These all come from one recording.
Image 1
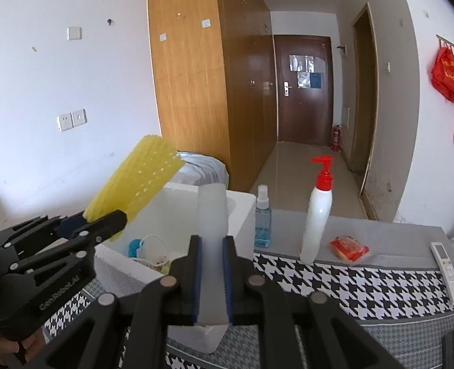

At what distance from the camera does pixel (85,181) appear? about 98.4 cm
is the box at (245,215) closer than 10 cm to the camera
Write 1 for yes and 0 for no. 0
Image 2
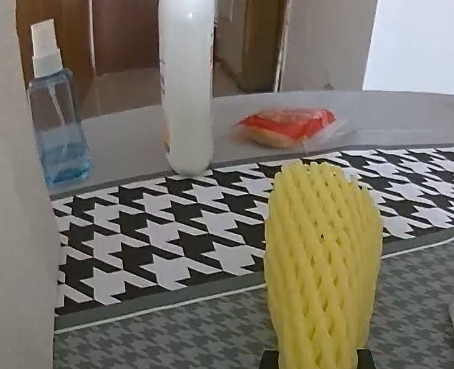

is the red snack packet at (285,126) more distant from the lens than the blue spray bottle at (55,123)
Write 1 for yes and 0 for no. 1
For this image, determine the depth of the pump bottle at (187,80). about 25.4 cm
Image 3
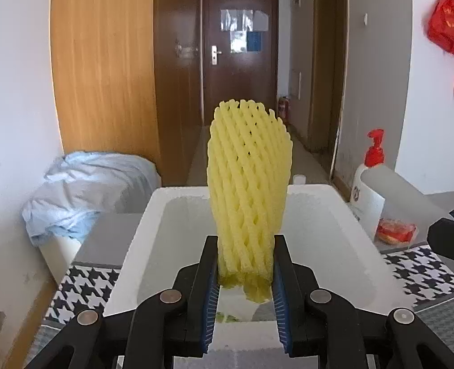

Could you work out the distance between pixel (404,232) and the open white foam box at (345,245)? about 29.6 cm
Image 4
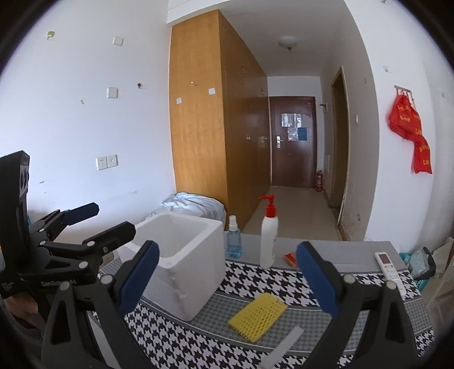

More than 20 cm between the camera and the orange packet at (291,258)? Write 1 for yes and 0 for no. 1
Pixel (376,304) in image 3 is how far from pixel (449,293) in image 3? about 30.1 cm
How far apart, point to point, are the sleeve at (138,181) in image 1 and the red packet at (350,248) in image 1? about 38.5 cm
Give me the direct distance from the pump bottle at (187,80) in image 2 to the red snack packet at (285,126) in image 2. about 10.1 cm
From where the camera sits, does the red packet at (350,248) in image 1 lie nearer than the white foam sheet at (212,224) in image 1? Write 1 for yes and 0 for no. 0
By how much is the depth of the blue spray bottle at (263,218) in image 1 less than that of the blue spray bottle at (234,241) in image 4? 10.3 cm
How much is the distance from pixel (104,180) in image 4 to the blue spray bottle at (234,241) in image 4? about 106.9 cm
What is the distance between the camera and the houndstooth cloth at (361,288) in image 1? about 27.2 cm
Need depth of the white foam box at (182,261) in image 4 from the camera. about 25.0 cm
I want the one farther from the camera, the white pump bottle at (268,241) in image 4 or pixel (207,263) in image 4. the white pump bottle at (268,241) in image 4
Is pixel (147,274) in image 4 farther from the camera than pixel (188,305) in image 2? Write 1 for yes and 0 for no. 0
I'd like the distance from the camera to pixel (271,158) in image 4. about 377.1 cm
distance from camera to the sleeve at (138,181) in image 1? about 17.6 cm
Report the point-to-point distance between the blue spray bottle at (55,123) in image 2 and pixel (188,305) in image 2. about 18.2 cm
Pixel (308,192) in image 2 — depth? about 15.1 cm
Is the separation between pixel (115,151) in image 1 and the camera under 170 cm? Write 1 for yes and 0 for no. 1
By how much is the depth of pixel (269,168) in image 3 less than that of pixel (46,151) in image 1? 58.9 cm
